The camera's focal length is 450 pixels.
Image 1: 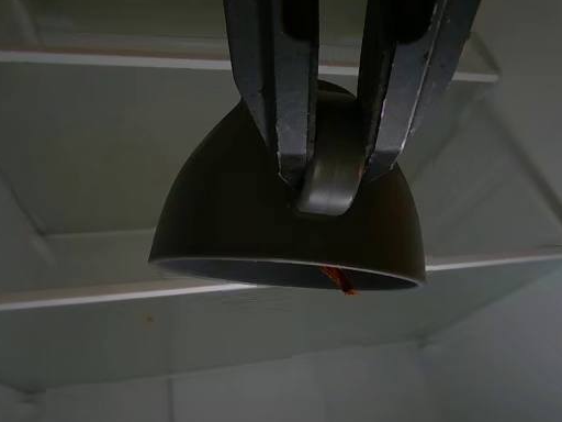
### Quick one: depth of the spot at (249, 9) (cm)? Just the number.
6.2

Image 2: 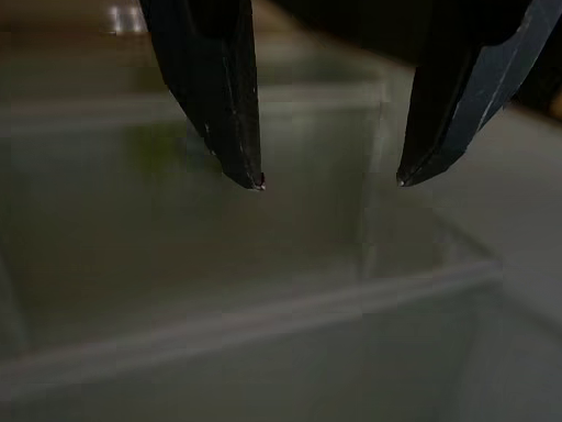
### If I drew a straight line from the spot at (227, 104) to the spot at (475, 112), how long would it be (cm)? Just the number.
4.4

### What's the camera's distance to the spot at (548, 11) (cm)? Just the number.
6.4

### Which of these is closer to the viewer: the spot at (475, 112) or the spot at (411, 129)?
spot at (475, 112)

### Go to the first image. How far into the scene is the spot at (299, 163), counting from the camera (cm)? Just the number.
8.2

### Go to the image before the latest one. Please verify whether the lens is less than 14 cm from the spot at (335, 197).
yep

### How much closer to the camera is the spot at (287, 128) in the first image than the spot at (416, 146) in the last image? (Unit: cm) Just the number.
2.2

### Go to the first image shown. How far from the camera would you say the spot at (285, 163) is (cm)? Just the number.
8.3

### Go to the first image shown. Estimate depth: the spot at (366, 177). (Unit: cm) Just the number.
9.4

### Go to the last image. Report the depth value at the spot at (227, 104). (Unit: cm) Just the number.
7.9

